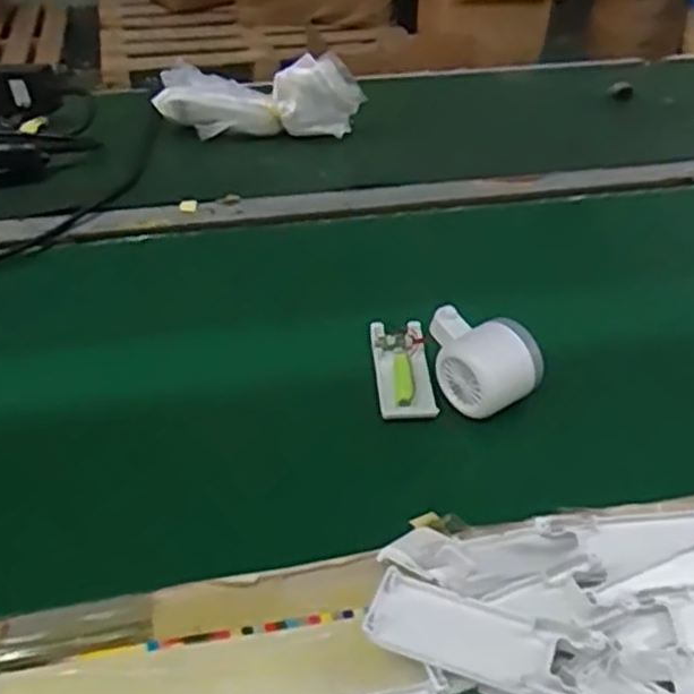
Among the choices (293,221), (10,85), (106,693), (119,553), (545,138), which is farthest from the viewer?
(545,138)

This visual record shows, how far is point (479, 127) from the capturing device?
100.9 cm

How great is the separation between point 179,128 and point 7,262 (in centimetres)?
29.5

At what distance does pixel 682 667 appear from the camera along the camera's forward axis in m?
0.375

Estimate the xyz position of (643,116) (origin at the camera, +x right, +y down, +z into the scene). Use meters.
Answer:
(0.377, -0.294, 1.029)

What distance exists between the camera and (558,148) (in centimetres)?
101.2

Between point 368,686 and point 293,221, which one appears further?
point 293,221

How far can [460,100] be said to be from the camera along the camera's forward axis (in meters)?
1.018

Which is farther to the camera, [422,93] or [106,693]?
[422,93]

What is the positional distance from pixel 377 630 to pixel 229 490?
0.235 meters

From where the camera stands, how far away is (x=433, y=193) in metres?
0.859

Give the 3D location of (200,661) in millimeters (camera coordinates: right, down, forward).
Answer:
(-74, 159, 418)

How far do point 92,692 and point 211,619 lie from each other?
66mm

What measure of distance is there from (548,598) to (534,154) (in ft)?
2.337

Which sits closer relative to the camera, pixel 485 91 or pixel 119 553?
pixel 119 553

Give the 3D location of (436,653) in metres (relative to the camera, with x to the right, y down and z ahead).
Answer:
(0.041, 0.142, 0.383)

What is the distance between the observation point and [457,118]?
100.7 centimetres

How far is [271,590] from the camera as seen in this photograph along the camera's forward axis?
45.4 centimetres

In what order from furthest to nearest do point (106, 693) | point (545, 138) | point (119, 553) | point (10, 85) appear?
point (545, 138) → point (10, 85) → point (119, 553) → point (106, 693)

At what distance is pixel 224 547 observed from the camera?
23.81 inches

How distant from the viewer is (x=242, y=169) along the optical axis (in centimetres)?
91.8

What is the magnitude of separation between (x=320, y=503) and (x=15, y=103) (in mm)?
637

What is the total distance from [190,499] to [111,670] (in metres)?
0.184
